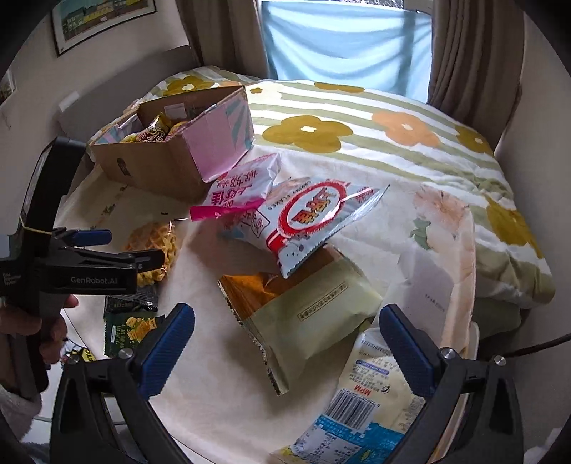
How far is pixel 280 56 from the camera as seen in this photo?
1.11 meters

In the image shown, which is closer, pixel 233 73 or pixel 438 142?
pixel 438 142

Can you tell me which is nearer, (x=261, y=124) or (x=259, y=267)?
(x=259, y=267)

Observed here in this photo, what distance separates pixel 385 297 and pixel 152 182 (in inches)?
13.33

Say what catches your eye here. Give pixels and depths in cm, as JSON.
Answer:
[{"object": "blue-and-cream packet", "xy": [371, 403], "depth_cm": 10.8}]

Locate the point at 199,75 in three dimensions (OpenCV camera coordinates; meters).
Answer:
(-0.563, -1.098, 1.030)

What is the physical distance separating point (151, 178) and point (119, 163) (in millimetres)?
99

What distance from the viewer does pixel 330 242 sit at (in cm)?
23.0

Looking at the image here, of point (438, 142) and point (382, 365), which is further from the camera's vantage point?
point (438, 142)

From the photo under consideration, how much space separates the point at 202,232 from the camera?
25.3cm

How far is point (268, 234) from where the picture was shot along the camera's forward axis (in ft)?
0.53

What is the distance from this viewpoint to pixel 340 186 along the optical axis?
187 mm

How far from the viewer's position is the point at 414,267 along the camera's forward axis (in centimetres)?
15.7

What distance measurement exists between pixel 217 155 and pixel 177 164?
6.6 centimetres

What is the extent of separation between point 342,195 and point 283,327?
0.12 metres

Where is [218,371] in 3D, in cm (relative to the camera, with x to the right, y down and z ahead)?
(-6.0, 11.4, 16.7)

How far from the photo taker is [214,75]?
3.498ft

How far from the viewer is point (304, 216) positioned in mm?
168
